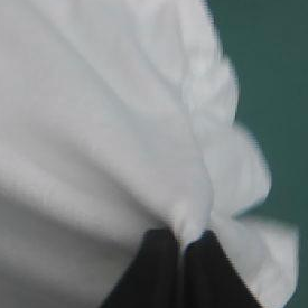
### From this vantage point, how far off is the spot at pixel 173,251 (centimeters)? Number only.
10.7

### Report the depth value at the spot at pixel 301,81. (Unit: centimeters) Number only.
36.7

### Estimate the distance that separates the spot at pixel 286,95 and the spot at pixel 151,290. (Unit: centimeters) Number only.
29.4

